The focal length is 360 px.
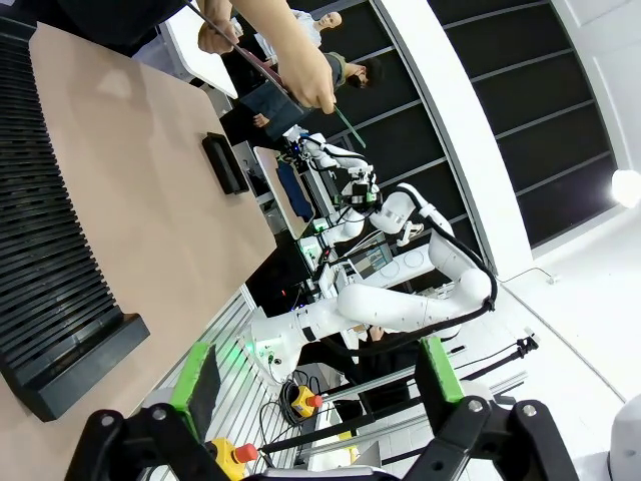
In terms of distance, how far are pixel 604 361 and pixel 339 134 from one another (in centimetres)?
412.7

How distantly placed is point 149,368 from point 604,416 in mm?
2966

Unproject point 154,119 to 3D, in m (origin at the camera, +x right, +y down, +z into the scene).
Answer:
(-0.357, -0.272, 0.697)

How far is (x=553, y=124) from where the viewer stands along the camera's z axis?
4341 millimetres

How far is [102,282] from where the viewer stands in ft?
1.207

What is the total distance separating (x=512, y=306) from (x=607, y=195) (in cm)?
273.9

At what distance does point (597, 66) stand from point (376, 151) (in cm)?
374.3

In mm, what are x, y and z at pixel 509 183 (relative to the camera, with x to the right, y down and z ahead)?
(2572, -843, 4435)

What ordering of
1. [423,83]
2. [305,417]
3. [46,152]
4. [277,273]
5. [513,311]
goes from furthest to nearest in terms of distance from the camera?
1. [423,83]
2. [513,311]
3. [277,273]
4. [305,417]
5. [46,152]

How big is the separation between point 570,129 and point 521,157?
1.019m

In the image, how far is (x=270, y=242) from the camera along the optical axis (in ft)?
3.793

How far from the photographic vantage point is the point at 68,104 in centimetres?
42.6

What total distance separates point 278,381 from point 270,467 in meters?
0.294

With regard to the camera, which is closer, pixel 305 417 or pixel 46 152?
pixel 46 152

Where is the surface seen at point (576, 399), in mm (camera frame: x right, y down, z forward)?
(2063, 1235, 2216)

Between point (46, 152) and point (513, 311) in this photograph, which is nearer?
point (46, 152)

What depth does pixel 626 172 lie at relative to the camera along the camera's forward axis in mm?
2154

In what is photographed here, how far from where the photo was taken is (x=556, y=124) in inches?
170.54

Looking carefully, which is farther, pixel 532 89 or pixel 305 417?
pixel 532 89

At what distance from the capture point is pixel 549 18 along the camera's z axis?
3891 mm

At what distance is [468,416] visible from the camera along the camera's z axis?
3.54 inches

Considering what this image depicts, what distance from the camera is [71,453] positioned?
0.242 m

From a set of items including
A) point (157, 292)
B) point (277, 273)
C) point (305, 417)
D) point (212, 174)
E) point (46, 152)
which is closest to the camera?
point (46, 152)
